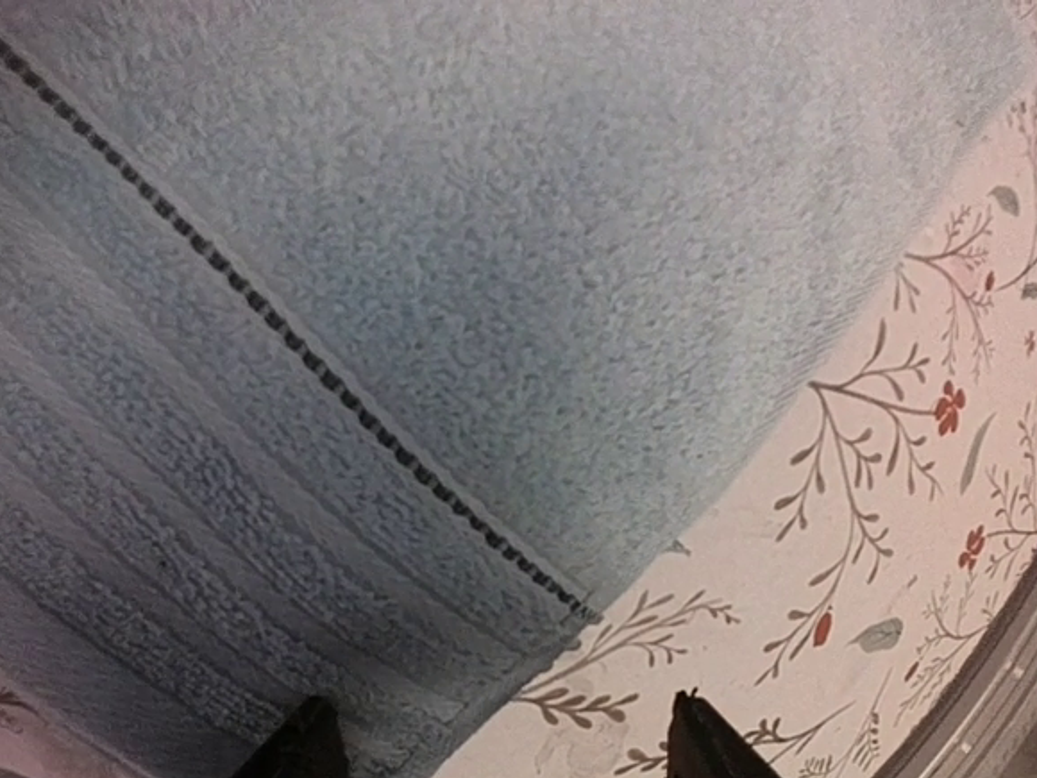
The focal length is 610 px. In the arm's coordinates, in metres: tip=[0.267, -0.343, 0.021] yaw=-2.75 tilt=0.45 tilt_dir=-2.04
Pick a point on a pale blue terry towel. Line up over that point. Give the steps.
Pale blue terry towel: at (474, 269)
Spot straight below the gripper: (479, 684)
Error right in the image ≈ -0.003 m
Error up in the image ≈ 0.075 m
Image right, in the arm's axes = (cos(yaw), sin(yaw)) = (cos(-2.75), sin(-2.75)) = (-0.924, -0.382)
Image up, in the arm's axes = (-sin(yaw), cos(yaw)) = (0.382, -0.924)
Move = error right * image right + error up * image up = -0.003 * (-0.924, -0.382) + 0.075 * (0.382, -0.924) = (0.031, -0.068) m
Target = tip + move = (0.267, -0.343) + (0.031, -0.068) = (0.298, -0.411) m
Length of the move = sqrt(0.031^2 + (-0.068)^2) = 0.075 m
Lined up already (within 0.02 m)? 0.075 >= 0.02, so no
